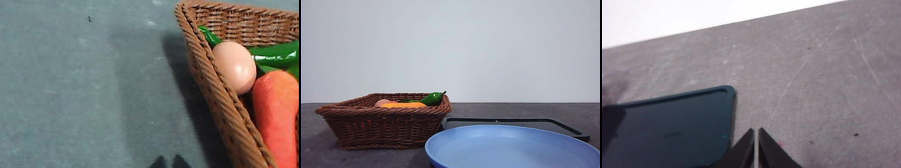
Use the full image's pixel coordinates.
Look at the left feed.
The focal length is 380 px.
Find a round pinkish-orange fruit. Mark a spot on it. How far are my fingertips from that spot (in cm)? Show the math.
Where the fingertips would meet: at (173, 166), depth ~ 12.3 cm
Round pinkish-orange fruit: at (234, 66), depth ~ 35.4 cm
Ahead = object depth - fingertip depth = 35.4 - 12.3 = 23.1 cm
Right of the fingertips ~ 5.8 cm
Down from the fingertips ~ -3.7 cm
Straight-line distance = sqrt(ahead**2 + right**2 + down**2) = sqrt(23.1**2 + 5.8**2 + (-3.7)**2) = 24.1 cm
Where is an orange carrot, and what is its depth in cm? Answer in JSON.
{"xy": [276, 125], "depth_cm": 29.9}
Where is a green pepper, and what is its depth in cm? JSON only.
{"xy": [297, 51], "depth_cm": 41.0}
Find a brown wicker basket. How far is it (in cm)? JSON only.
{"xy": [235, 117], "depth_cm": 25.8}
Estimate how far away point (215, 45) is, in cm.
40.8
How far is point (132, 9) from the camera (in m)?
0.524
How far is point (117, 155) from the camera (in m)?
0.294
